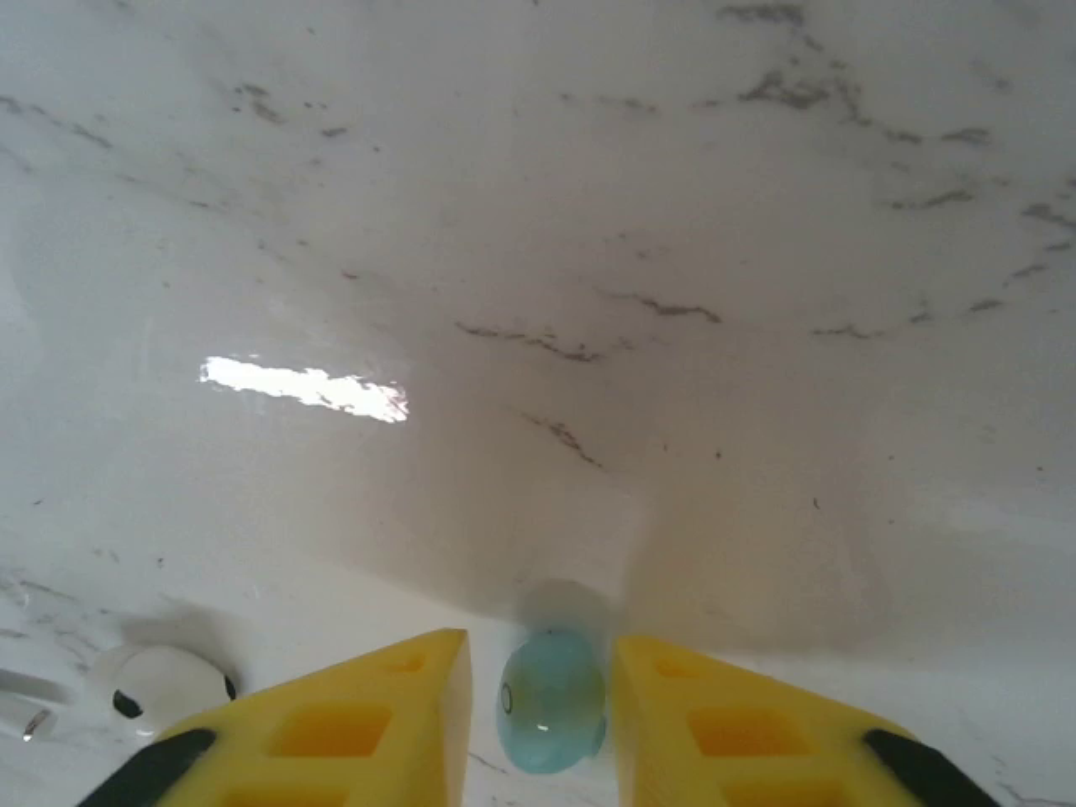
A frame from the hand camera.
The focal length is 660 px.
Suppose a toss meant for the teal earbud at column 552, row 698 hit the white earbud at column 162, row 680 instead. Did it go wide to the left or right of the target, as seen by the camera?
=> Left
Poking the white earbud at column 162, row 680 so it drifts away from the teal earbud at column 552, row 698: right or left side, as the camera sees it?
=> Right
